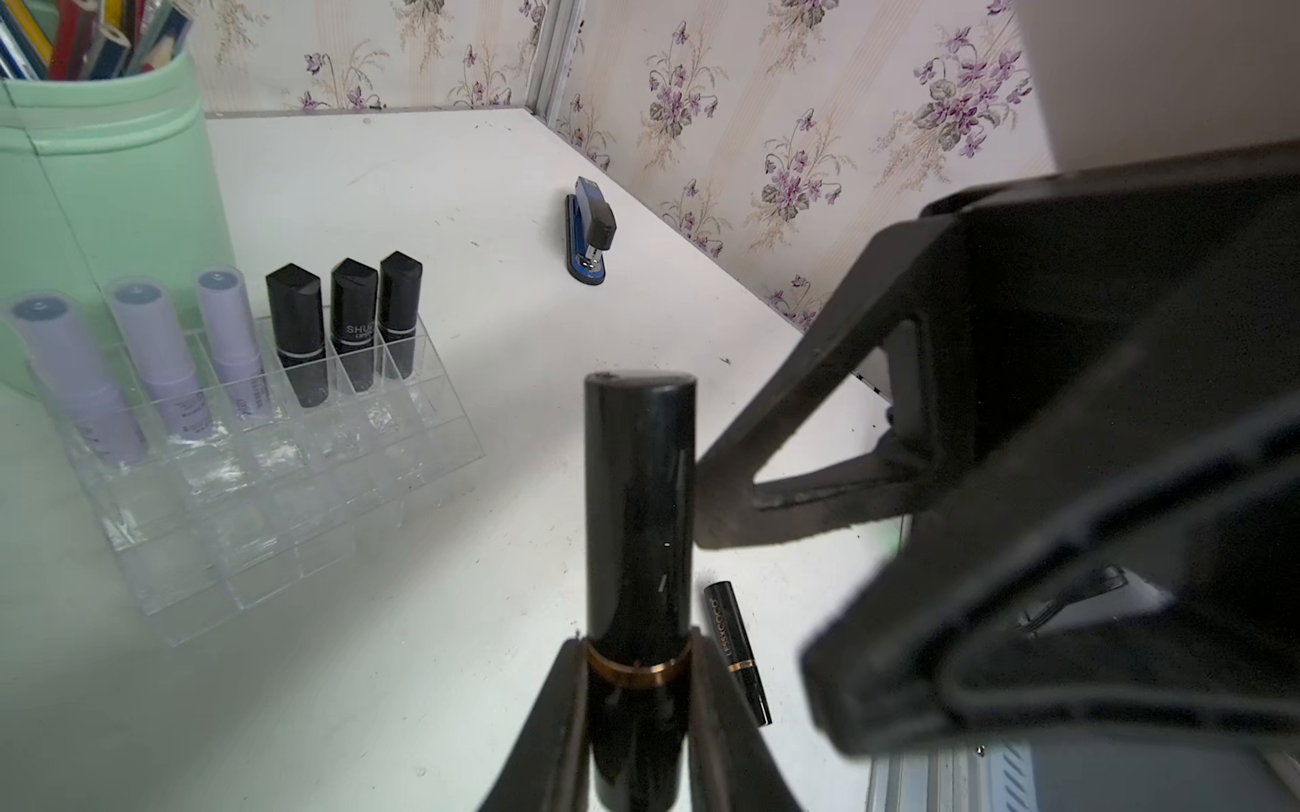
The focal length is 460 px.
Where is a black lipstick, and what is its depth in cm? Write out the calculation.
Position in the image: (354, 277)
Opposite edges: (350, 380), (355, 261)
Span in the image = sqrt((355 - 350)**2 + (380 - 261)**2) = 119 px
Physical span ~ 6.3 cm
Depth = focal length * physical span / span in the image = 460 * 6.3 / 119 = 24.4 cm
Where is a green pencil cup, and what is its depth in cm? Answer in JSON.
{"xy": [110, 195], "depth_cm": 17.3}
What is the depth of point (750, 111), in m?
0.63
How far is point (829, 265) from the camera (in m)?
0.67
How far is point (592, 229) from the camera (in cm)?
45.4
